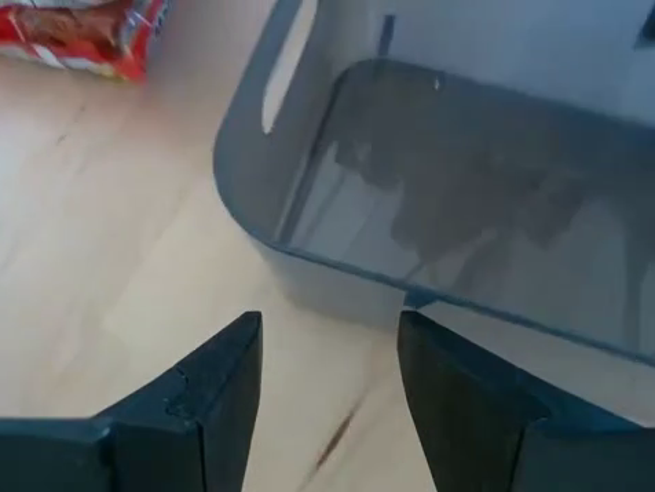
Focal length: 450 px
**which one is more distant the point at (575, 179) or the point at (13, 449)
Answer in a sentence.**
Comparing the point at (575, 179) with the point at (13, 449), the object at greater depth is the point at (575, 179).

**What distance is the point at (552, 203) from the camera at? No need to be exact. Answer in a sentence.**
From where the picture was taken, the point at (552, 203) is about 19 centimeters away.

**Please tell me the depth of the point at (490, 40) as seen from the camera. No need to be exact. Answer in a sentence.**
Measured from the camera, the point at (490, 40) is 20 centimeters away.

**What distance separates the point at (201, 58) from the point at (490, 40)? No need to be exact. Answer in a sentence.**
In the real scene, the point at (201, 58) and the point at (490, 40) are separated by 13 centimeters, point to point.

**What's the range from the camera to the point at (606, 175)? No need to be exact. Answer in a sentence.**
The point at (606, 175) appears at a camera distance of 20 centimeters.

